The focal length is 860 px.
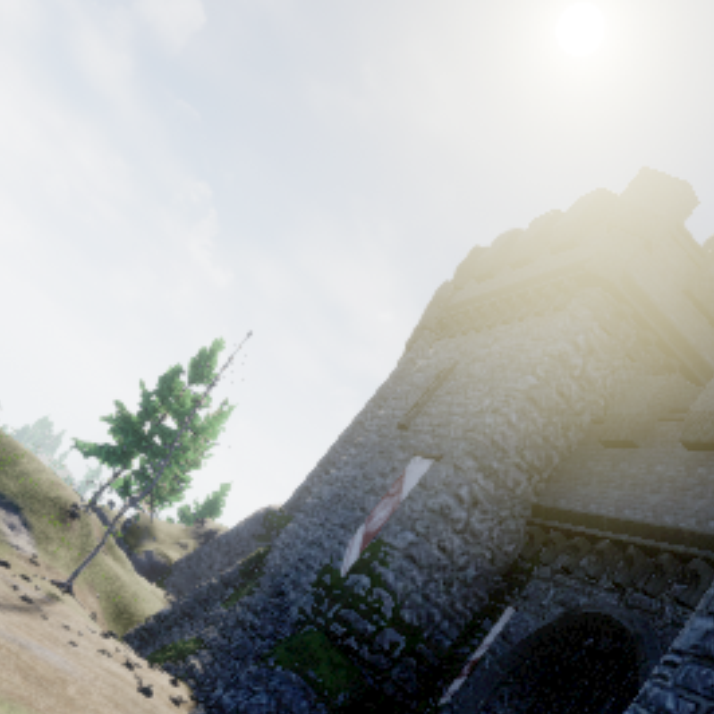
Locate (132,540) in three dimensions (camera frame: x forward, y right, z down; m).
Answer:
(49.72, -12.78, 10.95)

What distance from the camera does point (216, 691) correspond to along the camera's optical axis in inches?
727

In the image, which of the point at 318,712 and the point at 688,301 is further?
the point at 688,301

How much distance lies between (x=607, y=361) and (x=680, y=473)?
548 centimetres

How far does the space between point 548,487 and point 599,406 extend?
256 cm

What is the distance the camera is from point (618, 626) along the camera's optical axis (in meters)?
15.2

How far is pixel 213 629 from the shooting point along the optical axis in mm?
24125

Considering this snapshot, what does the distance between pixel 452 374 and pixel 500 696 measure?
11053 millimetres

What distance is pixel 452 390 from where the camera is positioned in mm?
25072

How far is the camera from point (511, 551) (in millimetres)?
20571

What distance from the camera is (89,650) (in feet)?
58.1

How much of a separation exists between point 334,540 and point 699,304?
456 inches

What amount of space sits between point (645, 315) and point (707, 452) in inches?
233

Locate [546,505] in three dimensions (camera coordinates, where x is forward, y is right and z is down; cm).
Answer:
(2012, 461, 368)

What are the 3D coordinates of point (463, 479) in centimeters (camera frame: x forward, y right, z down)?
(2038, 261, 305)

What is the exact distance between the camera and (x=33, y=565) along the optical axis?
24.4 meters

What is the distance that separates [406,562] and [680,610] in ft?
23.0

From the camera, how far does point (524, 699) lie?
17590 millimetres

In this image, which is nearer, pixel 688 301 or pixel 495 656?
pixel 495 656

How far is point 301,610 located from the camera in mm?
21448
